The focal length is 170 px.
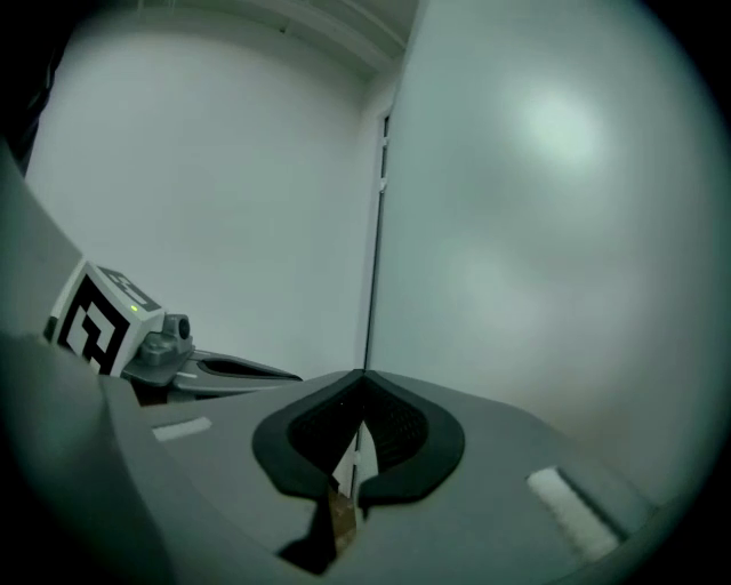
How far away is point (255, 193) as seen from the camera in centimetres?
59.4

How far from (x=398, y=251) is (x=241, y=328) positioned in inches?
26.99

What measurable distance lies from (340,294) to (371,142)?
95.1 cm

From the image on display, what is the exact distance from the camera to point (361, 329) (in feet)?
2.59

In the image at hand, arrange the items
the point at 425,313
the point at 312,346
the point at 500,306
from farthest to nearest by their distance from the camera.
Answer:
the point at 312,346, the point at 425,313, the point at 500,306

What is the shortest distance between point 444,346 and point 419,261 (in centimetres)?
30.4

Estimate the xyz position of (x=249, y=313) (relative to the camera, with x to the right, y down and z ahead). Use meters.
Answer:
(-0.457, 0.095, 0.597)

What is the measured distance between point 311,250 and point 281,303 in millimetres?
278

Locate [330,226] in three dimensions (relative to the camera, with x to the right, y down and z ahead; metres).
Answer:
(-0.186, -0.325, 0.856)

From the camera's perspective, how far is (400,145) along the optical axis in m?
0.74

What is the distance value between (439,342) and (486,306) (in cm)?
17.9

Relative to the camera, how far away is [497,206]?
1.375 ft

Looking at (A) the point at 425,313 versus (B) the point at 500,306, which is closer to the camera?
(B) the point at 500,306

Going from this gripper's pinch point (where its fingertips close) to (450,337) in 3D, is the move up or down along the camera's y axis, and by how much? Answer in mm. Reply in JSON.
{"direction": "down", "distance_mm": 94}

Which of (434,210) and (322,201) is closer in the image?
(434,210)

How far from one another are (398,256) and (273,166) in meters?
0.70

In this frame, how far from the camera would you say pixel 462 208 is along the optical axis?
50.5cm

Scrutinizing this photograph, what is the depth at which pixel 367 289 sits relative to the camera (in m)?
0.80

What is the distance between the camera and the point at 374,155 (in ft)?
2.85

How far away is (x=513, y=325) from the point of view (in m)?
0.36

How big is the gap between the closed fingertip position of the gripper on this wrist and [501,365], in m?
0.47

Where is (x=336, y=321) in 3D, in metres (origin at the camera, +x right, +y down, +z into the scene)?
(-0.155, 0.167, 0.874)

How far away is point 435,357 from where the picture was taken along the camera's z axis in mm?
505

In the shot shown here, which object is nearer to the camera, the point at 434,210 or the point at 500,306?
the point at 500,306

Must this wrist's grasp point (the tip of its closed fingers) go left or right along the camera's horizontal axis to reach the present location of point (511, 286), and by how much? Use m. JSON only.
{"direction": "right", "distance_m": 0.390}

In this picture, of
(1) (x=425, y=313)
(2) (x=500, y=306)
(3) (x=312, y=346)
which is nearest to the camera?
(2) (x=500, y=306)

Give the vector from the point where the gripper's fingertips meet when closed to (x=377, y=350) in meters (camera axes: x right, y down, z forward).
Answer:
(0.051, 0.193, 0.566)
